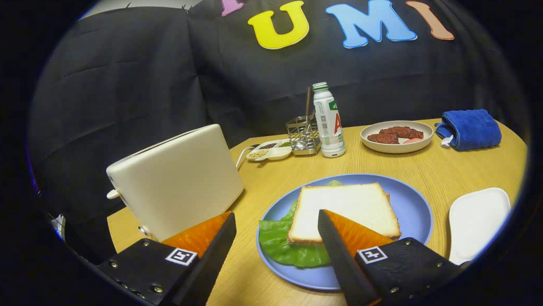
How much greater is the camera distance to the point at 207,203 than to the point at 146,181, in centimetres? 8.5
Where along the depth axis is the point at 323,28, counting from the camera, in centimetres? 50.1
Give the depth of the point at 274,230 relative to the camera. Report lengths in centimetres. 16.9
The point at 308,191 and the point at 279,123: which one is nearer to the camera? point at 308,191
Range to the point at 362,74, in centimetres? 52.4
